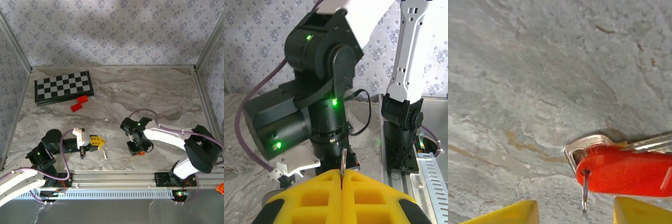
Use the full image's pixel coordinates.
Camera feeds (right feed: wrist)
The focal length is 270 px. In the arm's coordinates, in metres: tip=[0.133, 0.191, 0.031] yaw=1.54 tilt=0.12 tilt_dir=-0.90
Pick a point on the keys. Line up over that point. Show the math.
Keys: pixel (634, 172)
Spot straight below the gripper: (579, 176)
Error right in the image ~ 0.022 m
Error up in the image ~ 0.003 m
Image right, in the arm's axes = (cos(yaw), sin(yaw)) = (cos(1.54), sin(1.54)) = (0.031, 1.000)
Image up, in the arm's axes = (-sin(yaw), cos(yaw)) = (-1.000, 0.031)
Move = error right * image right + error up * image up = 0.022 * (0.031, 1.000) + 0.003 * (-1.000, 0.031) = (-0.002, 0.022) m
Goal = tip + move = (0.133, 0.191) + (-0.002, 0.022) = (0.131, 0.213) m
Distance to move = sqrt((-0.002)**2 + 0.022**2) = 0.022 m
Already lined up (within 0.02 m)? 0.022 >= 0.02, so no
